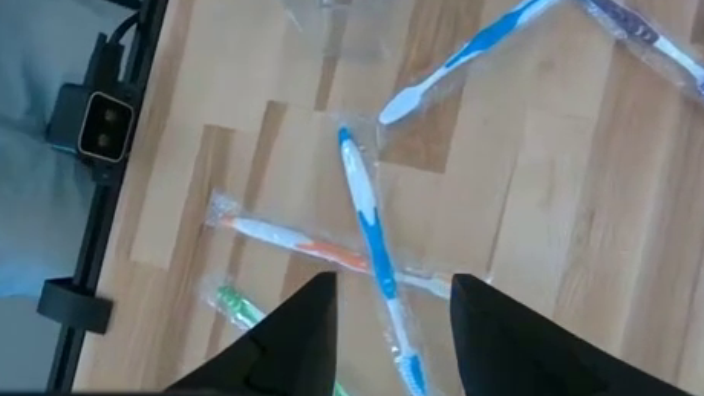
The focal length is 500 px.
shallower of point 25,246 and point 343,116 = Point 343,116.
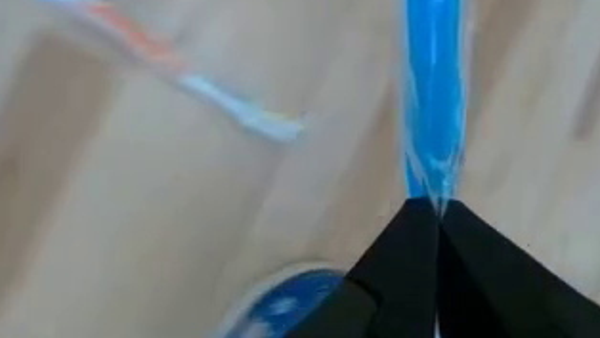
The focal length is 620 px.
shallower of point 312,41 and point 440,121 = Point 440,121.
